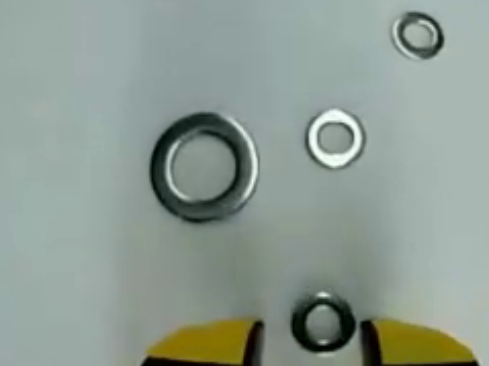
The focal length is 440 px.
* **the small washer seen at x=332, y=160 - width:** 1.7 cm
* **depth to the small washer seen at x=332, y=160:** 13.4 cm
